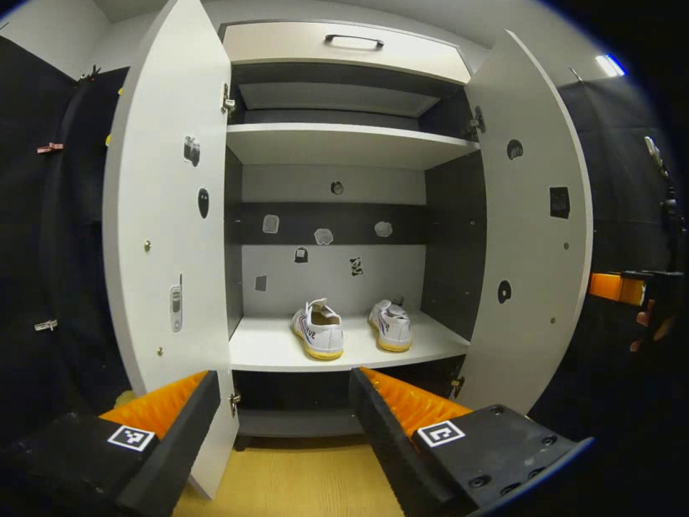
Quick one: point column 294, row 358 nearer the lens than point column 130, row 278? no
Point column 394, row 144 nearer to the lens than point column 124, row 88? no
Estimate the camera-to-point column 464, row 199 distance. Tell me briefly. The camera is 53 cm from point column 464, row 199.
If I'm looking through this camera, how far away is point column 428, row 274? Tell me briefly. That's 71 cm.
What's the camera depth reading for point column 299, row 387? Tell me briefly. Somewhere near 60 cm.
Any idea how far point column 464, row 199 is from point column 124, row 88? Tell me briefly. I'd say 60 cm.
